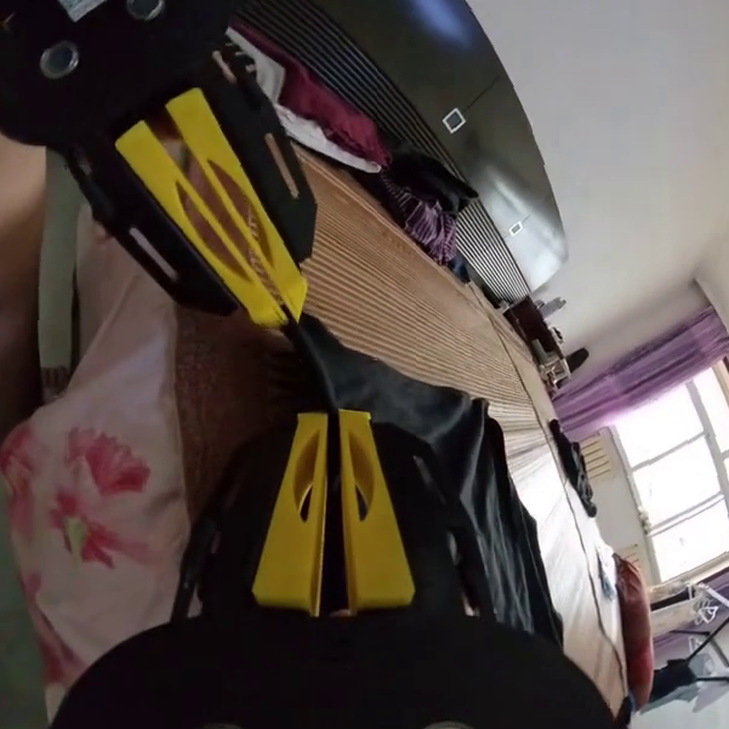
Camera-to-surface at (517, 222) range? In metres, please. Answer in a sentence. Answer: The distance from the camera to the surface at (517, 222) is 2.41 m.
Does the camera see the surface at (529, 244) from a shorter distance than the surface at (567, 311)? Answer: yes
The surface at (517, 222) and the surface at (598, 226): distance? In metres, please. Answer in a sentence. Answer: distance from the surface at (517, 222) to the surface at (598, 226) is roughly 1.23 m
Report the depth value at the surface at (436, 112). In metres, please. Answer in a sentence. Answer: In camera coordinates, the surface at (436, 112) has a depth of 1.49 m.
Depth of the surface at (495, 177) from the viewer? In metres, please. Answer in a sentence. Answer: Seen from the camera, the surface at (495, 177) lies at a depth of 1.98 m.
